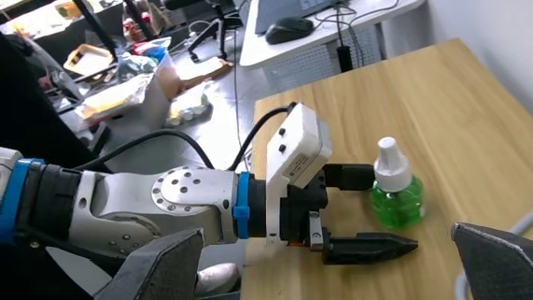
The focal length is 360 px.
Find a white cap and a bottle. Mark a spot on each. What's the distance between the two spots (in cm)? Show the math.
White cap: at (390, 166), depth ≈ 26.9 cm
Bottle: at (397, 191), depth ≈ 27.8 cm
Gap across the image ≈ 1.9 cm
Depth gap = 27.8 − 26.9 = 0.9 cm
Total distance = √(gap across the image² + depth gap²) = √(1.9² + 0.9²) = 2.1 cm
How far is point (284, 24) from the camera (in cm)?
78.7
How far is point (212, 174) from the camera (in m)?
0.28
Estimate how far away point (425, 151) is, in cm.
32.8
